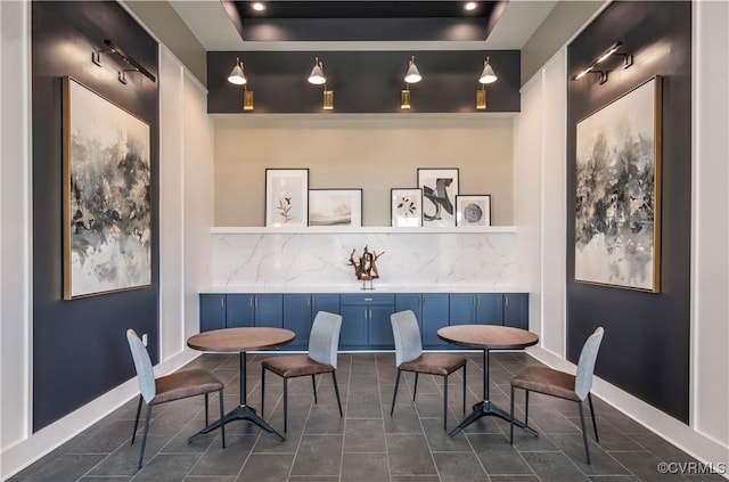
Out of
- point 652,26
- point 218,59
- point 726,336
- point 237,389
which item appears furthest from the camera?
point 218,59

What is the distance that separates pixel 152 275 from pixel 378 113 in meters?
3.53

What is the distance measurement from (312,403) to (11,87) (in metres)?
3.21

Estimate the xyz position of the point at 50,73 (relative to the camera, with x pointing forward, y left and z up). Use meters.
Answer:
(2.82, 2.20, 1.18)

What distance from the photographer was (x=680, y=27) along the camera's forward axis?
2.83 metres

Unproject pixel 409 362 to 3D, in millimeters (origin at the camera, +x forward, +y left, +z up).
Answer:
(3363, -377, -1020)

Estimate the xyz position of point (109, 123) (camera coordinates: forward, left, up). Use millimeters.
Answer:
(3453, 2188, 1008)

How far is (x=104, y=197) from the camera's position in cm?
338

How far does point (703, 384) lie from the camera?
8.64ft

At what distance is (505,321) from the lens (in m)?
5.38

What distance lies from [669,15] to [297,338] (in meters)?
4.96

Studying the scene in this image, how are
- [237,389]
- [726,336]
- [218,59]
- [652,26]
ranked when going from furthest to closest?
[218,59]
[237,389]
[652,26]
[726,336]

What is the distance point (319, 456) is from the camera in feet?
8.99

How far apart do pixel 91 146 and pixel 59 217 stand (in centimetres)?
66

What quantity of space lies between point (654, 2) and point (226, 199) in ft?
17.7

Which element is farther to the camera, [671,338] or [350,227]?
[350,227]

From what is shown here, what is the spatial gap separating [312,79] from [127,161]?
87.6 inches

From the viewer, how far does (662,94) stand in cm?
300

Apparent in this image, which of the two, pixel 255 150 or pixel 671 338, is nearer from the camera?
pixel 671 338

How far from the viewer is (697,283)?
2678 mm

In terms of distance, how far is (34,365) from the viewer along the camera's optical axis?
105 inches

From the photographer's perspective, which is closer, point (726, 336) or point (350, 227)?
point (726, 336)

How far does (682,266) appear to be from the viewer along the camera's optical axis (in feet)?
9.18
